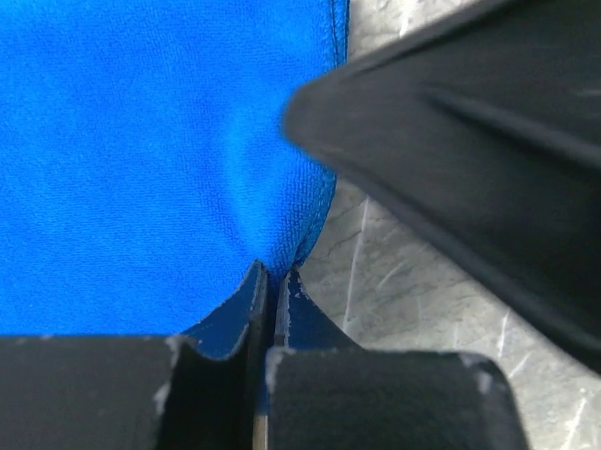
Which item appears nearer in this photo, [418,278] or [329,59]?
[329,59]

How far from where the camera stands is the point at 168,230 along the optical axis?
0.164m

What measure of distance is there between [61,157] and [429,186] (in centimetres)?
15.1

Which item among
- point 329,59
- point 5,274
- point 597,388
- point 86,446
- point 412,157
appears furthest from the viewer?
point 597,388

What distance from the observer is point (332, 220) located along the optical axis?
0.566 ft

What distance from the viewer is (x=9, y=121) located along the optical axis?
15.6cm

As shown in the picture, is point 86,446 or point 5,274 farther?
point 5,274

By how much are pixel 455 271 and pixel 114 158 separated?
15.6 centimetres

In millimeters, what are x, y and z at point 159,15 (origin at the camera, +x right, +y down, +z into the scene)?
(-53, -80, 146)

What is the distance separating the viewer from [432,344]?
186 millimetres

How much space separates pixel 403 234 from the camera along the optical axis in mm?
173

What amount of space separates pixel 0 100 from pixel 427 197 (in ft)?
0.560

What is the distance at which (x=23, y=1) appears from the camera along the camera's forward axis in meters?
0.145

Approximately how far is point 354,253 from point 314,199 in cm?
4.5

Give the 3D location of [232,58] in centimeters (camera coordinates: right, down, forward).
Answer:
(-2.6, -6.5, 15.0)

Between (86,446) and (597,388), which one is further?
(597,388)

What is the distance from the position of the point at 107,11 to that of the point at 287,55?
70mm

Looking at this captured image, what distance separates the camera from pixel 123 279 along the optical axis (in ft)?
0.554

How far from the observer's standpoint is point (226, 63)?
0.150 m

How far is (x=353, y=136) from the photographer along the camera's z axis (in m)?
0.086

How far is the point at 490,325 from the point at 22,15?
0.237 m

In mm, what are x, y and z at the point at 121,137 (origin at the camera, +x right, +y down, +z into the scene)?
(-73, -36, 157)

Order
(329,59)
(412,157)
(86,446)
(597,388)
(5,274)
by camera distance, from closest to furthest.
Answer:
1. (86,446)
2. (412,157)
3. (329,59)
4. (5,274)
5. (597,388)
